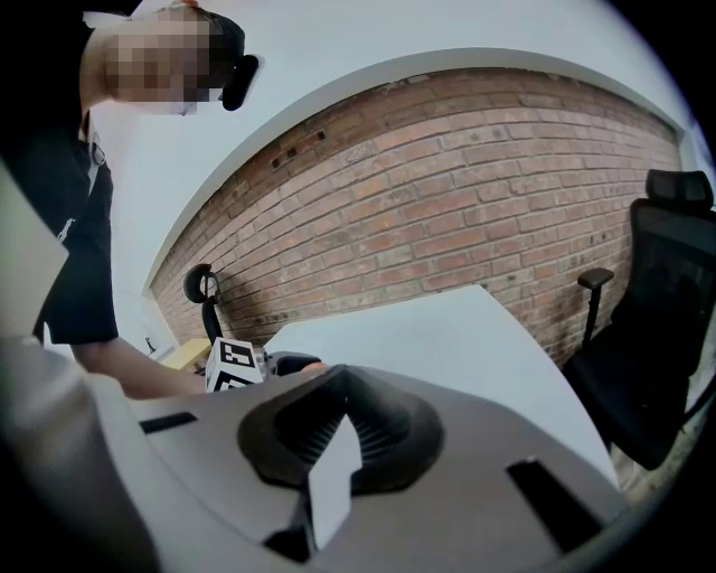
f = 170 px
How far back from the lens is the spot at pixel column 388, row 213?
That's 481 mm.

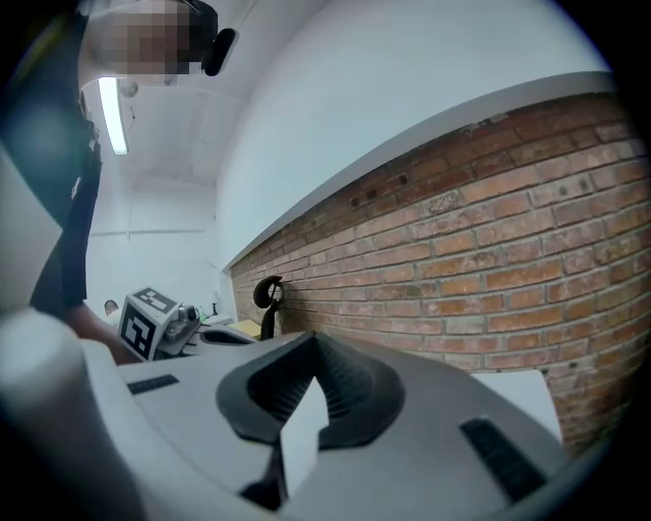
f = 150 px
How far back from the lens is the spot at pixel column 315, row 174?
That's 497 mm.

